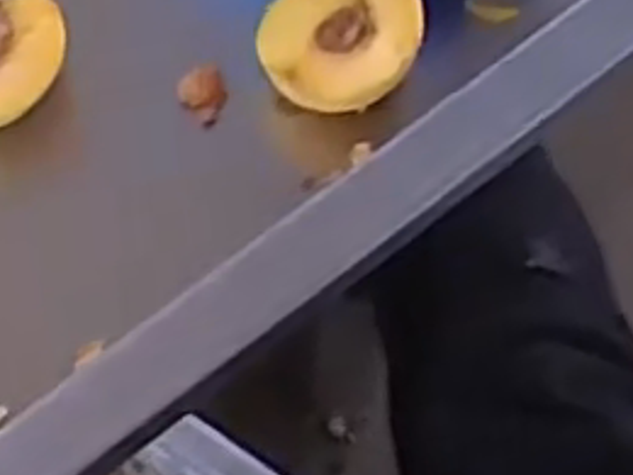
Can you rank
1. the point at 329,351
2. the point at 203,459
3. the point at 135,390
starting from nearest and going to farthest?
the point at 135,390 < the point at 203,459 < the point at 329,351

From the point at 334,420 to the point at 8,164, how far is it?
0.404 metres

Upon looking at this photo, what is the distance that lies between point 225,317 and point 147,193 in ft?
0.414

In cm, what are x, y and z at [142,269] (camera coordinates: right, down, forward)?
(-6.8, 1.2, 55.3)

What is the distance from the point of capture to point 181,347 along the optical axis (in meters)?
0.439

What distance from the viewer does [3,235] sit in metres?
0.545

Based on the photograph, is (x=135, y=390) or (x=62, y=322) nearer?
(x=135, y=390)

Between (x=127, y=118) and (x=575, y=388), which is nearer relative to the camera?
(x=127, y=118)

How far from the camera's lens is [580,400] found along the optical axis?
63.0cm

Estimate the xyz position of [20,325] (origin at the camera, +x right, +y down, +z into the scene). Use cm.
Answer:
(-11.4, 3.4, 54.9)

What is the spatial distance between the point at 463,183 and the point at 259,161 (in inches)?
4.34

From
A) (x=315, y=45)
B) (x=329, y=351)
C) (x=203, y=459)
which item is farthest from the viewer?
(x=329, y=351)

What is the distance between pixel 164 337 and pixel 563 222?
357mm

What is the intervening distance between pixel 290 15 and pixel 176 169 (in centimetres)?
7.6

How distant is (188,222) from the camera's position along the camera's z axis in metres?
0.552

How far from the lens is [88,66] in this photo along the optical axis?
55.6 centimetres

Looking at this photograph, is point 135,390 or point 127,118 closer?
point 135,390

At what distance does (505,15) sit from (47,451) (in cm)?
25.9

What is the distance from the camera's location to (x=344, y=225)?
449mm

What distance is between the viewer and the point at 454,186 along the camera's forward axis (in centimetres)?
45.7

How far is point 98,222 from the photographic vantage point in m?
0.553

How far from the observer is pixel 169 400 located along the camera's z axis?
43.0 cm

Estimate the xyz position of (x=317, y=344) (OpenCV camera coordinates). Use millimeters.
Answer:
(1, 68, 894)
